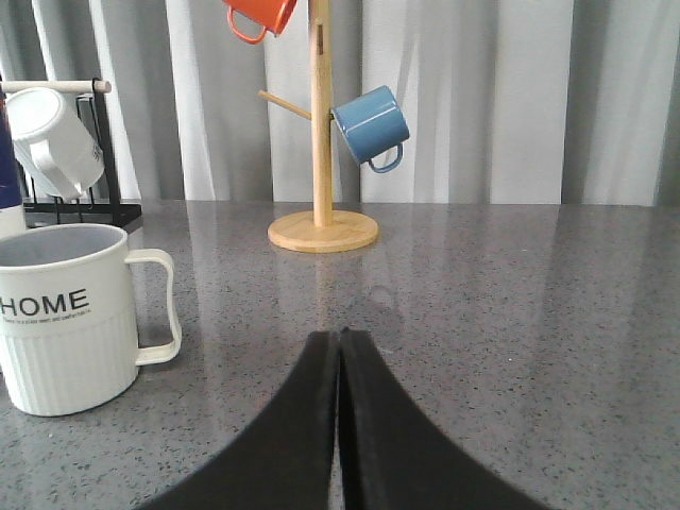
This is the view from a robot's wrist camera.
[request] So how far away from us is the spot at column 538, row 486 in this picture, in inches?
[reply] around 9.7 inches
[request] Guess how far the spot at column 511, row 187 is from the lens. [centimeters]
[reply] around 73.1 centimeters
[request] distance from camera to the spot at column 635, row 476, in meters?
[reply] around 0.253 meters
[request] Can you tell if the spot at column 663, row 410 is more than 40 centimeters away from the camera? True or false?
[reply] false
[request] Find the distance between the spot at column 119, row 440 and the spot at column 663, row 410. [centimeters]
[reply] around 30.5 centimeters
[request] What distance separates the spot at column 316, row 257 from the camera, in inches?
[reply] around 21.6 inches
